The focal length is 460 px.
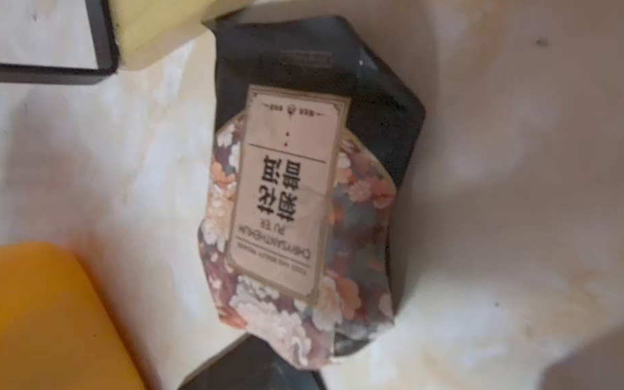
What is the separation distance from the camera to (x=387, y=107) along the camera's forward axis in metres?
0.106

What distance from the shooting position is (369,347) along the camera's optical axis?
12.4cm

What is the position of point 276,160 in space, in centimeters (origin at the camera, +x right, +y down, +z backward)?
(-0.9, -0.9, -12.8)

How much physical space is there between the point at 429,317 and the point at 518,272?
0.026 metres

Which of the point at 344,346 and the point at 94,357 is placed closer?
the point at 344,346

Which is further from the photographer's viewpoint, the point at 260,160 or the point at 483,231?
the point at 260,160

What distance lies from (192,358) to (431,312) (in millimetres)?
113

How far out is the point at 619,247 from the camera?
79 millimetres

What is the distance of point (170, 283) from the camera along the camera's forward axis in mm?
191

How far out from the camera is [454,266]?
104 millimetres

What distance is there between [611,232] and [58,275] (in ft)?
0.741

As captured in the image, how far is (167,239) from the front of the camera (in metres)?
0.189

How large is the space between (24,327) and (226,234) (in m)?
0.110

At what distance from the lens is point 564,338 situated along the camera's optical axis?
0.088 m

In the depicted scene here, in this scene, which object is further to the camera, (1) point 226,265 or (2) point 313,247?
(1) point 226,265

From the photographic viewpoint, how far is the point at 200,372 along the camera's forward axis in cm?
18.1

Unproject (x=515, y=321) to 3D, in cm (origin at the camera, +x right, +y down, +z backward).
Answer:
(4.5, 2.6, -9.5)

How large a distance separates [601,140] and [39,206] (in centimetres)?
28.2

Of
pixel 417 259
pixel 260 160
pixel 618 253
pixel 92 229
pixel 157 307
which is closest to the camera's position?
pixel 618 253

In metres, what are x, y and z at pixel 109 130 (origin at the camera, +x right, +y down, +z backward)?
(-0.085, -0.026, -0.210)

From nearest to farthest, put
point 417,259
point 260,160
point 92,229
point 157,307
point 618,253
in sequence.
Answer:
point 618,253, point 417,259, point 260,160, point 157,307, point 92,229

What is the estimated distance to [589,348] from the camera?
8.4 cm

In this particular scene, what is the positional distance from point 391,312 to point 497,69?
6.0 centimetres
